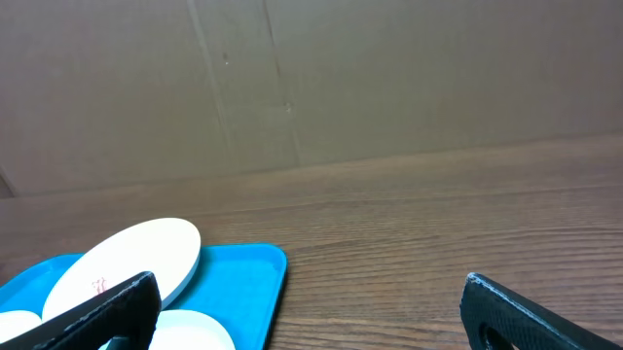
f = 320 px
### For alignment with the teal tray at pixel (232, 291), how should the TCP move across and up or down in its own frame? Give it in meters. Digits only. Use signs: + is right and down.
-0.089, 0.202

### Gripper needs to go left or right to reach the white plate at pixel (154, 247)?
left

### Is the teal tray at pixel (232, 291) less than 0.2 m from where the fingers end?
No.

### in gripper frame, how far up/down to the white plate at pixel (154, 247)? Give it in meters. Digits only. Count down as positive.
0.209

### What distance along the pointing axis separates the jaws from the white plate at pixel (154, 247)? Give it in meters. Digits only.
0.289

